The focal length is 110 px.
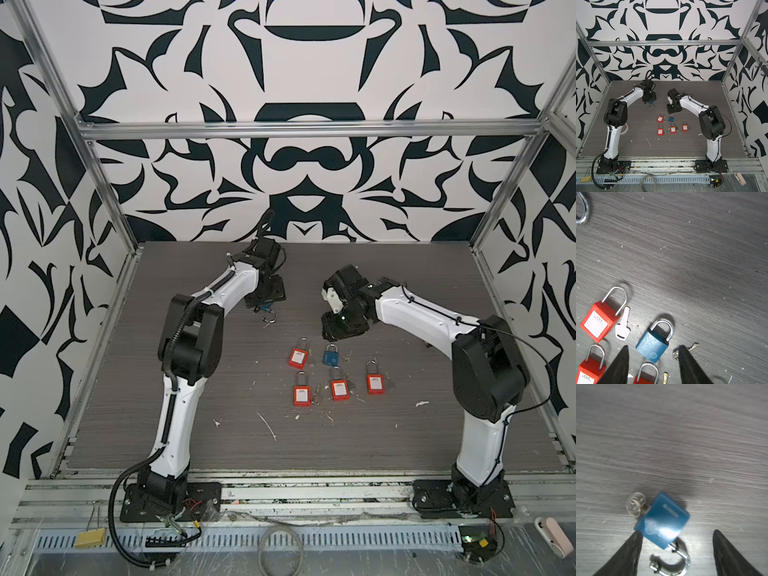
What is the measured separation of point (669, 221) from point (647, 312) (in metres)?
0.12

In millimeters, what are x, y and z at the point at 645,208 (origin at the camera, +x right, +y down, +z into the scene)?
(-35, -96, 137)

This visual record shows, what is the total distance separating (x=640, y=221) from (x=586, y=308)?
15.2 cm

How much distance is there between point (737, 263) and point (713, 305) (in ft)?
0.18

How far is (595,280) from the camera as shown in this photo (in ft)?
0.50

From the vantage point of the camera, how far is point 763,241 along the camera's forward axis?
0.464ft

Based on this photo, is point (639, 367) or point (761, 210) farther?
point (639, 367)

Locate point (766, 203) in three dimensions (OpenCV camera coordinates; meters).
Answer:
(0.101, -0.086, 0.136)

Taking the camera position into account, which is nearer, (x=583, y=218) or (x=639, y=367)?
(x=583, y=218)

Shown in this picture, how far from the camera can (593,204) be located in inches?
5.39

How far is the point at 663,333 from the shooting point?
0.16 metres

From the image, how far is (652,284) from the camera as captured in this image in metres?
0.15

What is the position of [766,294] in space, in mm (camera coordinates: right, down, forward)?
(112, 8, 150)

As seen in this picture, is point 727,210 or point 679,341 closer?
point 727,210

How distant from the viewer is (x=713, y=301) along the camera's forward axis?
153 millimetres

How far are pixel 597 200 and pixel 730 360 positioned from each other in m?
0.28

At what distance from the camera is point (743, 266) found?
146 millimetres

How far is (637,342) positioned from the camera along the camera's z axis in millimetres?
165

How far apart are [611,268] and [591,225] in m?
0.07

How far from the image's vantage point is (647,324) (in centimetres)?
16.0

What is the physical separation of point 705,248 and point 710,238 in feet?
0.04
